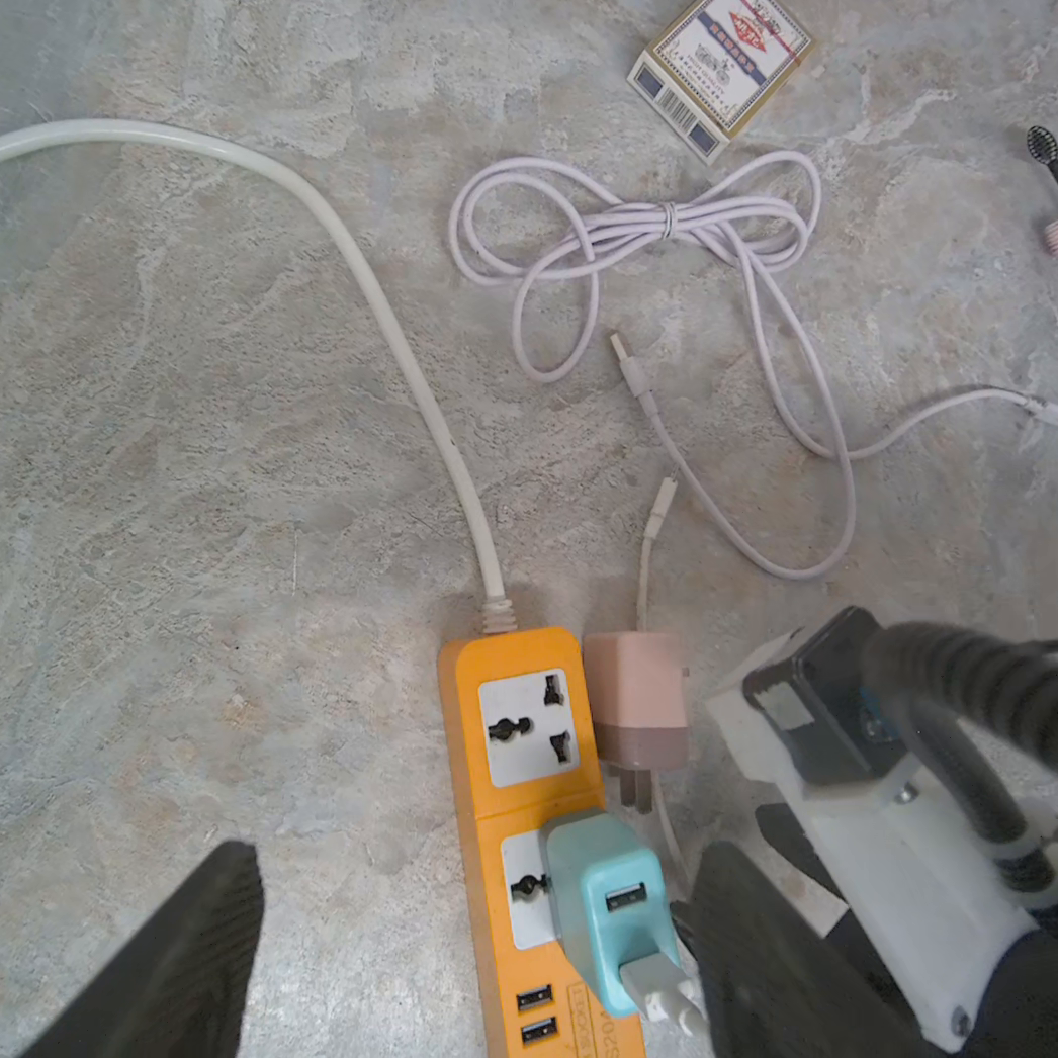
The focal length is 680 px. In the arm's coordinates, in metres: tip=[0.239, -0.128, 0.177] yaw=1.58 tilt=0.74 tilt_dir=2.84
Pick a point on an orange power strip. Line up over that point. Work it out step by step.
Orange power strip: at (524, 765)
Where the gripper would land: (364, 732)
Offset right in the image ≈ 0.053 m
Offset up in the image ≈ -0.009 m
Image right, in the arm's axes = (cos(yaw), sin(yaw)) = (cos(1.58), sin(1.58)) = (-0.009, 1.000)
Image up, in the arm's axes = (-sin(yaw), cos(yaw)) = (-1.000, -0.009)
Move = offset right * image right + offset up * image up = 0.053 * (-0.009, 1.000) + (-0.009) * (-1.000, -0.009) = (0.009, 0.053) m
Target = tip + move = (0.239, -0.128) + (0.009, 0.053) = (0.248, -0.075) m
Length of the move = sqrt(0.009^2 + 0.053^2) = 0.054 m
Lined up before the move (within 0.02 m)? 0.054 >= 0.02, so no
